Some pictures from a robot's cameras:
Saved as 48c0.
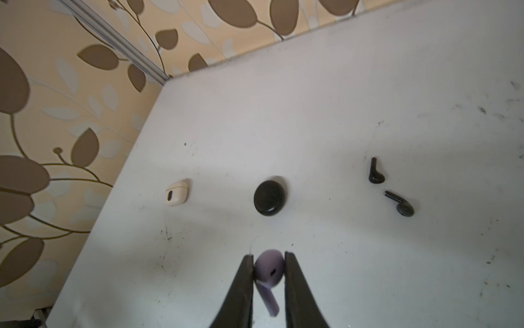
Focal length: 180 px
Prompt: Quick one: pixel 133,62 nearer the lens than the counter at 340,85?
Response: No.

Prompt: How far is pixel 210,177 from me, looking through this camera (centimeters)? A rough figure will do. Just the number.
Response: 36

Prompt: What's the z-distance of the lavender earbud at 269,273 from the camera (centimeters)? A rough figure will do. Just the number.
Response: 9

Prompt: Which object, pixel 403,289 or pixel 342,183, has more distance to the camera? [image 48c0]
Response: pixel 342,183

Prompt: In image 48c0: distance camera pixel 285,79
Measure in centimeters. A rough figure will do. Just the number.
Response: 37

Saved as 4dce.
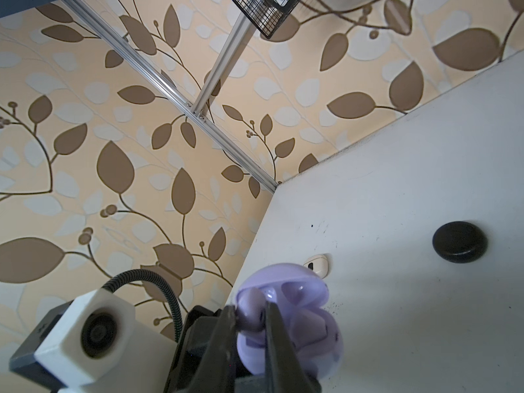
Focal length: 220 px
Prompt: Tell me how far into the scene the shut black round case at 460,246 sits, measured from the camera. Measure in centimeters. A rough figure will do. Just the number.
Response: 27

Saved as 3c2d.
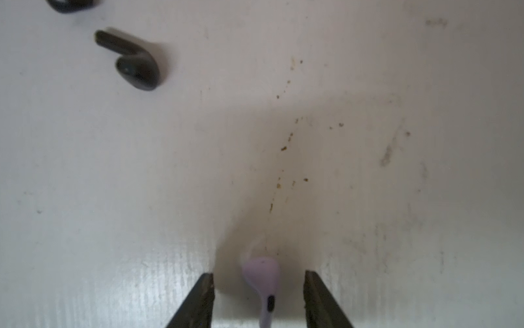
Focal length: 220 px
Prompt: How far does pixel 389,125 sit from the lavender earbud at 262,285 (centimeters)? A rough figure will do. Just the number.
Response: 9

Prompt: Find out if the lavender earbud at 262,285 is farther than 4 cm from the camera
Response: Yes.

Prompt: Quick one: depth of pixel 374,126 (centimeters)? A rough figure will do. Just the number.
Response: 10

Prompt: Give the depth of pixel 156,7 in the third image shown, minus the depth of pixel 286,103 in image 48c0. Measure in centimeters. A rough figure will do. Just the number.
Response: -25

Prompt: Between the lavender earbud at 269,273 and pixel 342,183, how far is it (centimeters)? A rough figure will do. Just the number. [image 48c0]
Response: 18

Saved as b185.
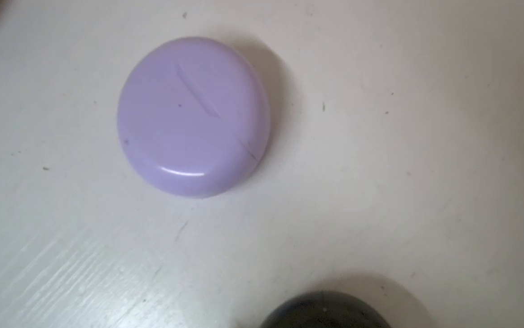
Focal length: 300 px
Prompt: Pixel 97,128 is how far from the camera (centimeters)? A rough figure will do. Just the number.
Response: 13

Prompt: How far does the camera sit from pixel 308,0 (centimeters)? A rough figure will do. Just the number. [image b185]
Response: 12

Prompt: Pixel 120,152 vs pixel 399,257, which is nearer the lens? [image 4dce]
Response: pixel 399,257

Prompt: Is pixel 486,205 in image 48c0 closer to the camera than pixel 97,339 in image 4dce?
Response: No.

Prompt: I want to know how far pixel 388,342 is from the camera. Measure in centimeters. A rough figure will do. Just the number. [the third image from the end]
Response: 28

